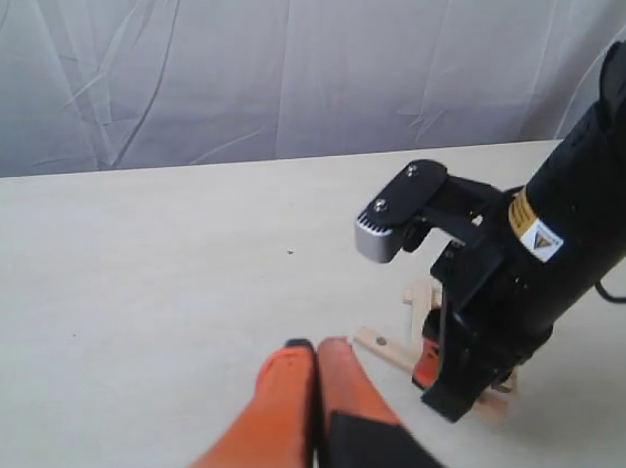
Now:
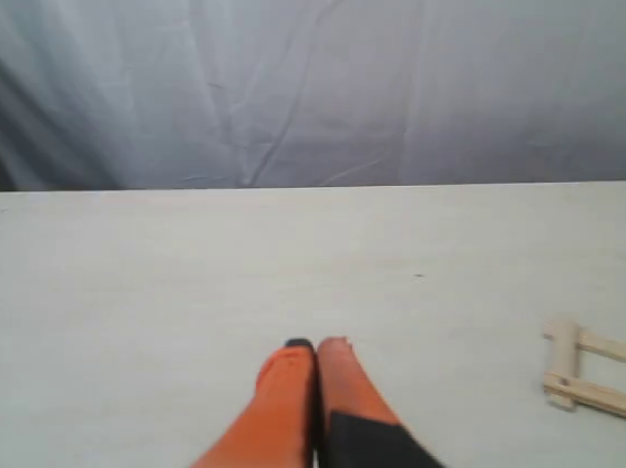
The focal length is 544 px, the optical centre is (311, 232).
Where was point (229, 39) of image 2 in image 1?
[77, 6]
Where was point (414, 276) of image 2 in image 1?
[286, 253]
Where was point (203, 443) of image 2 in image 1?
[57, 452]
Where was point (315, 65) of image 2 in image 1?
[177, 35]
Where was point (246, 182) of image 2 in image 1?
[110, 162]
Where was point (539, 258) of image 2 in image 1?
hidden
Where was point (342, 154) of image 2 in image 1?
[216, 128]
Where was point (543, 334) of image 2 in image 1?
[403, 300]
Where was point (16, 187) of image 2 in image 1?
out of view
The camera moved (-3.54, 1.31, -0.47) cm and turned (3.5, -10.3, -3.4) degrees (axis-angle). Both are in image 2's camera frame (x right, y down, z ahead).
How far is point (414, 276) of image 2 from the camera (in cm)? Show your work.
In image 1: (286, 253)
Lens distortion: small
With the camera's turn undone = (286, 253) rotated by (-3.5, 10.3, 3.4) degrees = (382, 288)
Shift in x = 382 − 414 = -32 px
Pixels from centre = 382 − 311 = 71 px
Depth = (focal length × move right − pixels from centre × move ahead) ÷ shift = (544 × (-3.54) − 71 × (-0.47)) ÷ (-32) = (-1925.76 − (-33.37)) ÷ (-32) = -1892.39 ÷ (-32) = 59.1 cm
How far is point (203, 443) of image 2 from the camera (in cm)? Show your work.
In image 1: (57, 452)
Lens distortion: small
With the camera's turn undone = (57, 452) rotated by (-3.5, 10.3, 3.4) degrees = (151, 463)
Shift in x = 151 − 203 = -52 px
Pixels from centre = 151 − 311 = -160 px
Depth = (focal length × move right − pixels from centre × move ahead) ÷ shift = (544 × (-3.54) − (-160) × (-0.47)) ÷ (-52) = (-1925.76 − 75.2) ÷ (-52) = -2000.96 ÷ (-52) = 38.5 cm
